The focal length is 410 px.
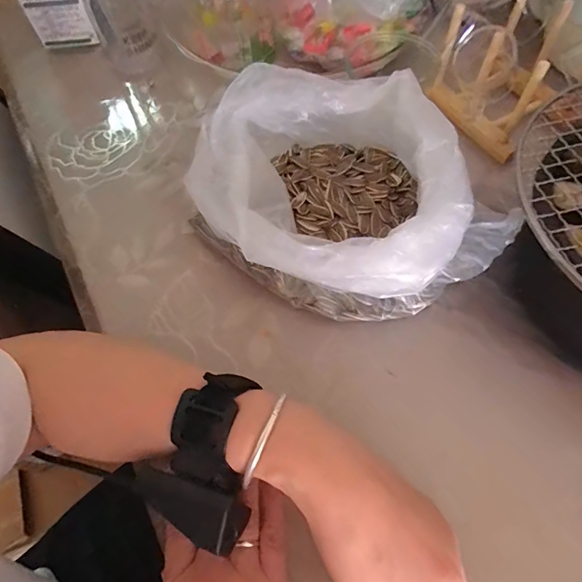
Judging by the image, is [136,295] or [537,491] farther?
[136,295]

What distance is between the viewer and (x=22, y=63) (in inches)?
23.35

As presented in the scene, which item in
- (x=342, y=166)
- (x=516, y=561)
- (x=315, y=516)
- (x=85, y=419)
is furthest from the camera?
(x=342, y=166)

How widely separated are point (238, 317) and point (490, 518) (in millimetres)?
237

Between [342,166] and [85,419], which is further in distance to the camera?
[342,166]

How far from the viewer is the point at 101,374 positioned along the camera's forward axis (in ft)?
1.028

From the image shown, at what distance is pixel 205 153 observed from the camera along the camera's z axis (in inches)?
12.91

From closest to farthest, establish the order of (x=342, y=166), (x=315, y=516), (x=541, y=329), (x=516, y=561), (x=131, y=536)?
(x=315, y=516) → (x=516, y=561) → (x=541, y=329) → (x=342, y=166) → (x=131, y=536)

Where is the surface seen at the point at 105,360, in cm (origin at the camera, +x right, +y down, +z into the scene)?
(-14.1, 5.3, 31.2)

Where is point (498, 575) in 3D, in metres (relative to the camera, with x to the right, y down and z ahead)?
(0.134, 0.184, 0.266)

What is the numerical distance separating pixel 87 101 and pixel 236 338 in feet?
1.584

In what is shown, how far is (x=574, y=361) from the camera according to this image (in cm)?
33.9

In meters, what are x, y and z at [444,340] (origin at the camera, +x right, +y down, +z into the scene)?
(0.130, 0.042, 0.350)

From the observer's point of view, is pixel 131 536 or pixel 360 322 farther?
pixel 131 536

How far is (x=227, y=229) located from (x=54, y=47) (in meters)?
0.492

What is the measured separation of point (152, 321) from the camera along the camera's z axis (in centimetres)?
35.8

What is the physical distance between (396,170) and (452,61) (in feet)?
0.505

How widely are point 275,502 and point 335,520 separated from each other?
0.227 ft

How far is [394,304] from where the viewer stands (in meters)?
0.332

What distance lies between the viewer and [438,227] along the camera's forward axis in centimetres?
27.8

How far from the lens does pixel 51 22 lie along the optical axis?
539 mm

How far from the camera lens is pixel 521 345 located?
1.151ft

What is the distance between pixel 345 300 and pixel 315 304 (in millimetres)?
24
